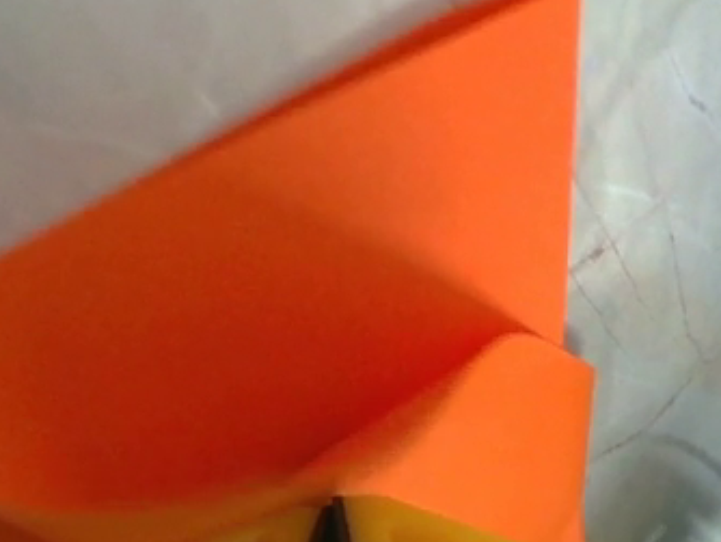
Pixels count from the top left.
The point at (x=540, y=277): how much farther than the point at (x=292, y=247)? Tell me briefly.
Estimated 2.8 cm.

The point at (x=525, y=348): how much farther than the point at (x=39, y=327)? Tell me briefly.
Estimated 4.5 cm.

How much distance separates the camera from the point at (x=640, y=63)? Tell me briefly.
Maybe 9.7 cm.

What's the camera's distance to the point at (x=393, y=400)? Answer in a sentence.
The camera is 9.1 cm from the point at (x=393, y=400).

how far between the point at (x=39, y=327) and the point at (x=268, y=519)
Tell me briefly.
Around 3.3 cm.

